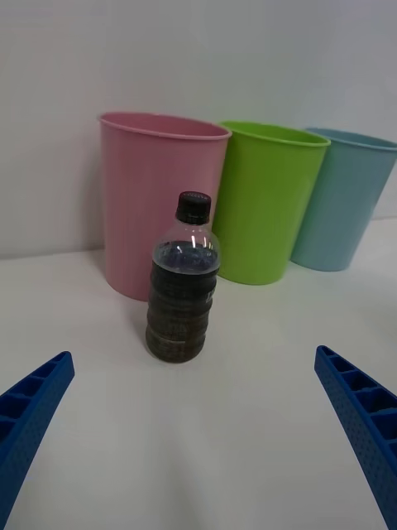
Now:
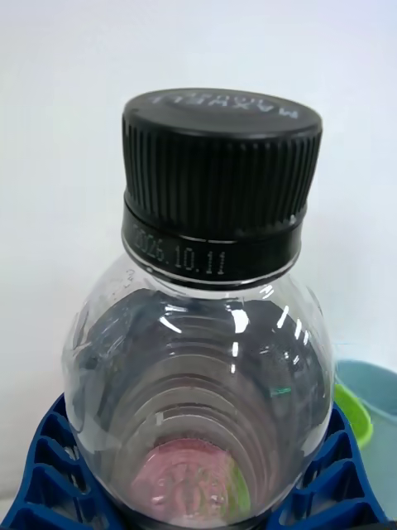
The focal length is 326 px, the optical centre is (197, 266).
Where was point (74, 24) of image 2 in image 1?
out of view
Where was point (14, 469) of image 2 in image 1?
[51, 225]
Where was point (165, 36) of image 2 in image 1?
out of view
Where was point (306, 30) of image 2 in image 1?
out of view
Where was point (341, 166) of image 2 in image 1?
out of view
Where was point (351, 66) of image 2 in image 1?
out of view
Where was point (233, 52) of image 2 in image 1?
out of view
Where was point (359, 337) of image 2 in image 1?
[327, 102]
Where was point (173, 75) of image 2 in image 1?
out of view
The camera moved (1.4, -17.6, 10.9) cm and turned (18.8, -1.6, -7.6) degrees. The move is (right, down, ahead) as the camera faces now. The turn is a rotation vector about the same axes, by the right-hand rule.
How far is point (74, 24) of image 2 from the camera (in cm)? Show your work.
In image 1: out of view, so can't triangulate
Depth ≈ 31.3 cm
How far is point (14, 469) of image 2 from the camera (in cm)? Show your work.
In image 1: (51, 225)
Lens distortion: small
With the camera's turn undone = (51, 225) rotated by (-18.8, 1.6, 7.6) degrees = (61, 314)
Disparity in y = 314 - 469 = -155 px
Pixels from centre = 314 - 266 = 48 px
Depth = (focal length × move down - pixels from centre × move ahead) / disparity = (326 × (-17.6) - 48 × 10.9) / (-155) = (-5737.6 - 523.2) / (-155) = -6260.8 / (-155) = 40.4 cm
